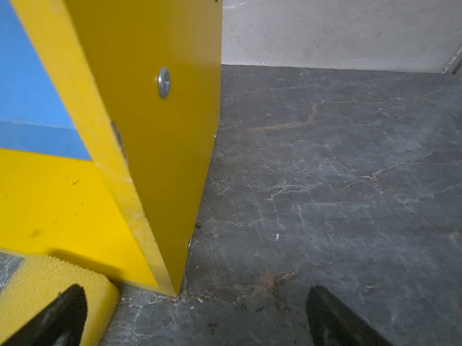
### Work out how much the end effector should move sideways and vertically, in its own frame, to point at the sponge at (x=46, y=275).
left: 0.103 metres / down: 0.047 metres

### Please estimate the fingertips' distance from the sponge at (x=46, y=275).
0.122 metres

